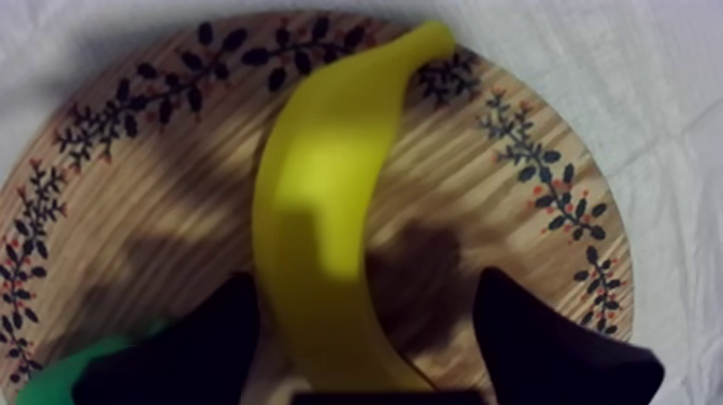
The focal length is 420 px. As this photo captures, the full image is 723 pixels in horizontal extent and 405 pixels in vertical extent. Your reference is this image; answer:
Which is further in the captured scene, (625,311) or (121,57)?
(625,311)

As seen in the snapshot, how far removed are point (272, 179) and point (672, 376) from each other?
285mm

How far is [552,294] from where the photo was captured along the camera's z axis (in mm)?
171

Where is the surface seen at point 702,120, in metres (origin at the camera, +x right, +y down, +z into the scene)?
(0.198, -0.050, 0.177)

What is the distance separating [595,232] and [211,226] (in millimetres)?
160

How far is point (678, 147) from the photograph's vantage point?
6.95 inches

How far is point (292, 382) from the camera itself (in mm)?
167

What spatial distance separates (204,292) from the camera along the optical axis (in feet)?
0.493

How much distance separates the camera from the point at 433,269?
16.3 cm

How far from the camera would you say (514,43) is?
0.154m

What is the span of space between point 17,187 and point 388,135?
0.142 metres

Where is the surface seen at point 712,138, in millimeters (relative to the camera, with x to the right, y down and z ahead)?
(211, -41, 181)

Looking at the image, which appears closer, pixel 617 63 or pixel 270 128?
pixel 270 128

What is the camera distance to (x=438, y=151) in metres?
0.151

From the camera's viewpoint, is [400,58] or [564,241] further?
[564,241]

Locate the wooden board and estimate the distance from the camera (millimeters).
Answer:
[526, 205], 160 millimeters

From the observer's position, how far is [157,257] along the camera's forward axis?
5.62 inches

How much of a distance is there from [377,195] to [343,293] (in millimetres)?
42
